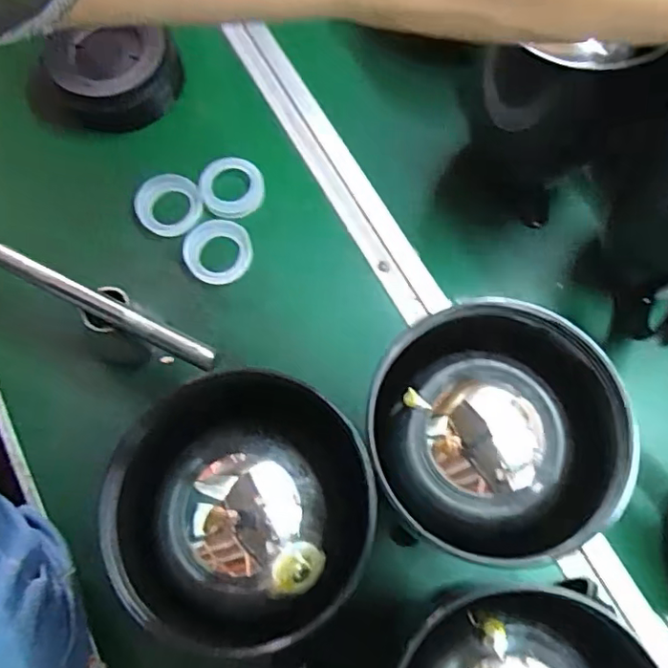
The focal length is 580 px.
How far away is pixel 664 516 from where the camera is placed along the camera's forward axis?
45.2 cm

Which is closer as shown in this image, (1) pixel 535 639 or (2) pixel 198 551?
(1) pixel 535 639

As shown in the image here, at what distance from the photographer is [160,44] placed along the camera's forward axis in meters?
0.536

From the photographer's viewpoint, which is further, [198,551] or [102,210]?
[102,210]

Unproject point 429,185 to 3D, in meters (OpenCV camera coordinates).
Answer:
(0.095, -0.146, 0.568)

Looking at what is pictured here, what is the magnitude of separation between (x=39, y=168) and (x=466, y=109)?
0.730m

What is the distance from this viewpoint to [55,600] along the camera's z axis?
360 mm

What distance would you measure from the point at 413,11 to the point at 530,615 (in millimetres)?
288

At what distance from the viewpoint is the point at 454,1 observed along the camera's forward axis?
0.250 metres

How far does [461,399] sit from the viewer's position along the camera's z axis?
313 millimetres

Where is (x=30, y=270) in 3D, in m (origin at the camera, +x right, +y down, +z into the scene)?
(-0.235, -0.049, 0.455)

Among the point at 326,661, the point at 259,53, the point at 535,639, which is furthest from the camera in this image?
the point at 259,53

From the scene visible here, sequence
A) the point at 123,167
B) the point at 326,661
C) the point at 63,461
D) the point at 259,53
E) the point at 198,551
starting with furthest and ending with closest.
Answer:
the point at 123,167 > the point at 259,53 > the point at 63,461 > the point at 326,661 > the point at 198,551

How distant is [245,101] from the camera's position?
787 millimetres

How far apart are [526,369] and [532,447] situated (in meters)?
0.044

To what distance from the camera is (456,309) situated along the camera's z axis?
302mm

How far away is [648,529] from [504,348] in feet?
0.810

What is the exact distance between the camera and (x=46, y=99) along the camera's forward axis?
54.2cm

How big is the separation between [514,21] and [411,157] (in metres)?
0.313

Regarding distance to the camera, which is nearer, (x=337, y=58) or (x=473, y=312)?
(x=473, y=312)

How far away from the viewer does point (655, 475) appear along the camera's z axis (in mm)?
458

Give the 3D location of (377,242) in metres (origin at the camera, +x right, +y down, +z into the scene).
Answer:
(0.040, -0.083, 0.518)

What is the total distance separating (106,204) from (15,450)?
599 mm
